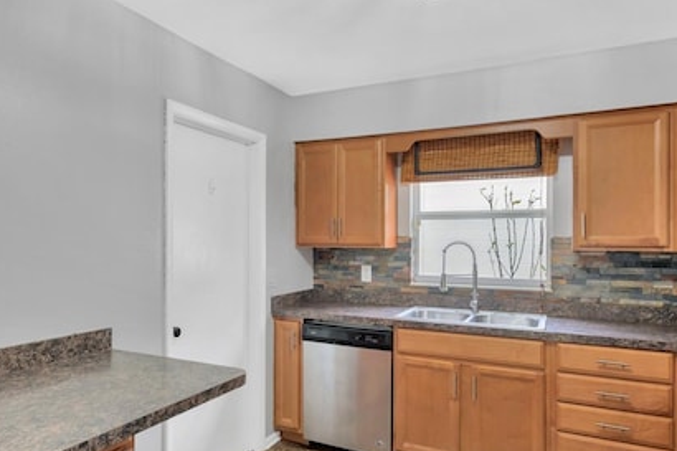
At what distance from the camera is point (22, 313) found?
1702mm

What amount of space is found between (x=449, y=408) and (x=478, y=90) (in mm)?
1887

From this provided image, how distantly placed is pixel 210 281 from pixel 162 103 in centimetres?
104

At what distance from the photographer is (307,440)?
128 inches

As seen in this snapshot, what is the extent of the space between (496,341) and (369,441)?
3.27ft

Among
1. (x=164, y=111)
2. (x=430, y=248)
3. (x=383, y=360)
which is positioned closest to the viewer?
(x=164, y=111)

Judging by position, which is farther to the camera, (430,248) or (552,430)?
(430,248)

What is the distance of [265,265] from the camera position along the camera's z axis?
3.24 metres

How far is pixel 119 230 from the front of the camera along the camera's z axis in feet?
7.03

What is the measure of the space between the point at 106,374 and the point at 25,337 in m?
0.35

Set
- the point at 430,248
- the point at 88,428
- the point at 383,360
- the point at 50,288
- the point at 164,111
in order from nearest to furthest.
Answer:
the point at 88,428 → the point at 50,288 → the point at 164,111 → the point at 383,360 → the point at 430,248

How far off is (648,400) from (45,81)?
9.82 ft

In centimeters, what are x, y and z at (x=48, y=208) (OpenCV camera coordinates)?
(-110, -6, 182)

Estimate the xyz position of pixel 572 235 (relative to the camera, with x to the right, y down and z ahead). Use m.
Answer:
(1.35, 0.06, 3.09)

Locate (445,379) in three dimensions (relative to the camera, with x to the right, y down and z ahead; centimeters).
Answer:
(59, 87, 290)

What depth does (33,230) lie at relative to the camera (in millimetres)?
1763

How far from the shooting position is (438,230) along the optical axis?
3590 millimetres

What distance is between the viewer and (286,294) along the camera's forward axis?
347 centimetres

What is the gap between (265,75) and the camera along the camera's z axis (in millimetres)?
3182

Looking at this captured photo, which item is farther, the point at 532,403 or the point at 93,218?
the point at 532,403

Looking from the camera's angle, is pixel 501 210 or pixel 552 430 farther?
pixel 501 210

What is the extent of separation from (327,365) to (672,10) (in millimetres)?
2524

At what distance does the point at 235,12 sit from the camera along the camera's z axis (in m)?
2.29
